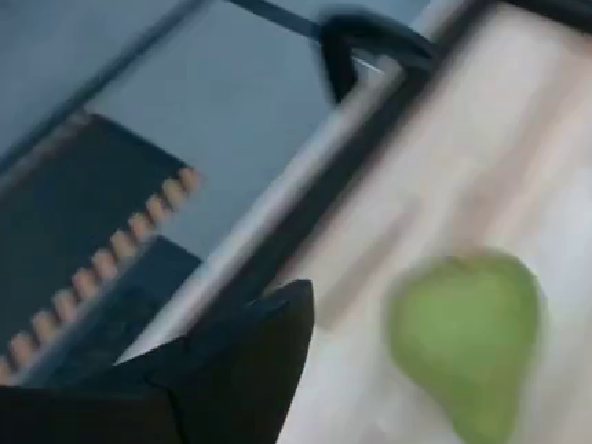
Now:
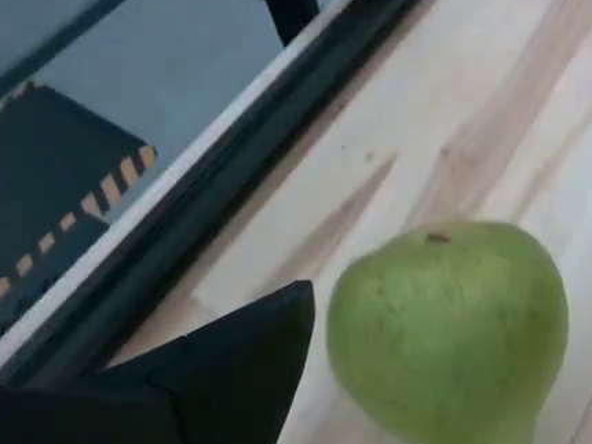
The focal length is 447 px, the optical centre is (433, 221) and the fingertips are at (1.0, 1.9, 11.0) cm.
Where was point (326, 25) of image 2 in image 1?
[368, 99]
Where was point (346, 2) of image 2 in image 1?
[384, 81]
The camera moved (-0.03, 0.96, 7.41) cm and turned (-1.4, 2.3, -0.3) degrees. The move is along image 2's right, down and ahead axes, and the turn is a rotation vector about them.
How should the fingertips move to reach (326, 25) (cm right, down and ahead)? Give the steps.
In image 1: (368, 99)
Lens distortion: small
Without the rotation = (368, 99) rotated by (1.4, -2.3, 0.3) degrees = (350, 86)
Disparity in y = 86 - 25 = 61 px
Pixels from centre = 86 - 221 = -135 px
Depth = (focal length * move down - pixels from centre * move ahead) / disparity = (447 * 0.96 - (-135) * 7.41) / 61 = (429.12 - (-1000.35)) / 61 = 1429.47 / 61 = 23.4 cm
Right of the camera = (x - centre x) * depth / focal length = (326 - 433) * 23.4 / 447 = -5.6 cm
Down from the camera = (y - centre y) * depth / focal length = (25 - 221) * 23.4 / 447 = -10.3 cm
Offset = (right, down, depth) - fingertips = (-5.6, -10.3, 23.4) - (1.0, 1.9, 11.0) = (-6.6, -12.2, 12.4) cm
Between the fingers? no
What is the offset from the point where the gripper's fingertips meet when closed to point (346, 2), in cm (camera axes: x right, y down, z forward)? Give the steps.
In image 1: (384, 81)
Lens distortion: small
Without the rotation = (384, 81) rotated by (1.4, -2.3, 0.3) degrees = (366, 68)
Disparity in y = 68 - 2 = 66 px
Pixels from centre = 68 - 221 = -153 px
Depth = (focal length * move down - pixels from centre * move ahead) / disparity = (447 * 0.96 - (-153) * 7.41) / 66 = (429.12 - (-1133.73)) / 66 = 1562.85 / 66 = 23.7 cm
Right of the camera = (x - centre x) * depth / focal length = (346 - 433) * 23.7 / 447 = -4.6 cm
Down from the camera = (y - centre y) * depth / focal length = (2 - 221) * 23.7 / 447 = -11.6 cm
Offset = (right, down, depth) - fingertips = (-4.6, -11.6, 23.7) - (1.0, 1.9, 11.0) = (-5.6, -13.5, 12.7) cm
Between the fingers? no
